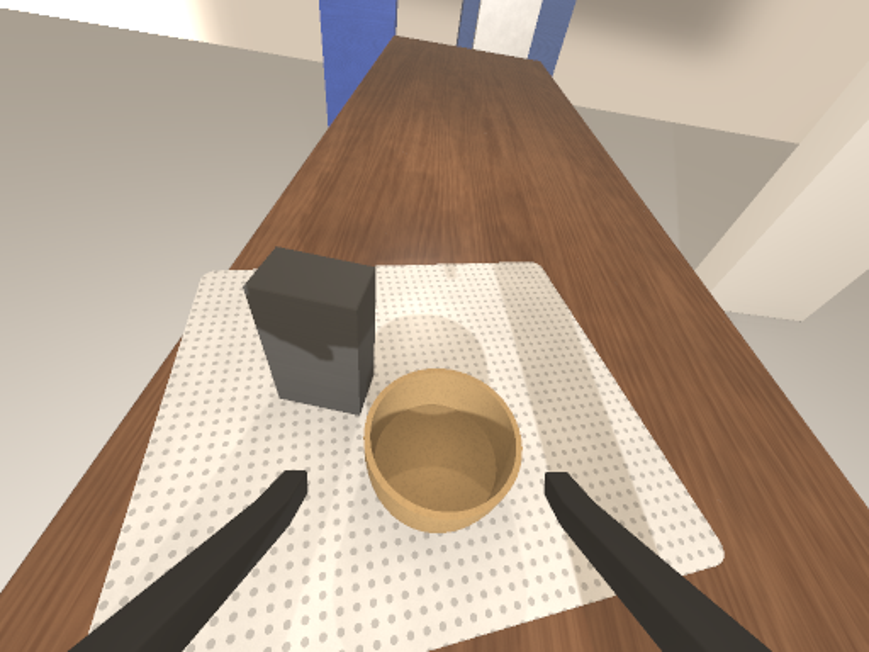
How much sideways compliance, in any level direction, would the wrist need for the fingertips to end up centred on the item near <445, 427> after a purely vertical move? 6.0 cm
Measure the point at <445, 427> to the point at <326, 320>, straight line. 12.9 cm
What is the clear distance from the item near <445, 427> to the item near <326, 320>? 1.6 cm
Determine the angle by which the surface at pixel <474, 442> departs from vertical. 90°
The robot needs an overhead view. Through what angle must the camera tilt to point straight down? 44°
